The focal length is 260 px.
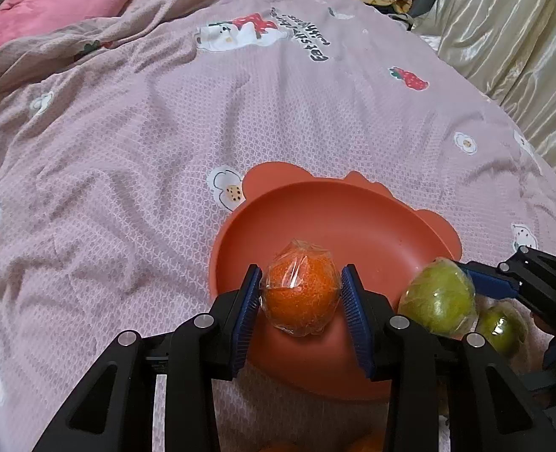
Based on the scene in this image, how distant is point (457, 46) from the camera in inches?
34.24

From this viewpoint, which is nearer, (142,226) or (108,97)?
(142,226)

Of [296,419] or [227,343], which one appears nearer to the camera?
[227,343]

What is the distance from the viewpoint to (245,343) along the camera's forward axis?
0.082 metres

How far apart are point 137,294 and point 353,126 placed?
8.50 inches

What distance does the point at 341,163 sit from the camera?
7.81 inches

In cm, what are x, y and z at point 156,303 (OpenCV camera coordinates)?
(-6.9, 4.4, 13.2)

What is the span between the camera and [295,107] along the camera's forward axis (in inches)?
8.49

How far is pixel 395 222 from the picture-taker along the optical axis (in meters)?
0.170

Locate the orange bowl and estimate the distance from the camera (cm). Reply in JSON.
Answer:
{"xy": [342, 215], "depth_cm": 17.2}

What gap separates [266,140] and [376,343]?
163 mm

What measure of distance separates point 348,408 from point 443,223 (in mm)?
145

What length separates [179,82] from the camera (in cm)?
21.0

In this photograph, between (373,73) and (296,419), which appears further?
(373,73)

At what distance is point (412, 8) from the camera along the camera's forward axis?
1.064 m

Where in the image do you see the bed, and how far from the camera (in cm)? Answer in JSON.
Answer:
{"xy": [131, 151], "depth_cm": 15.9}

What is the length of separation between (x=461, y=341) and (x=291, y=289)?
6.8 cm

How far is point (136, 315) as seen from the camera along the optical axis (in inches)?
5.04

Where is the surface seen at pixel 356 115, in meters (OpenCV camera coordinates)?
(0.074, -0.106, 0.227)
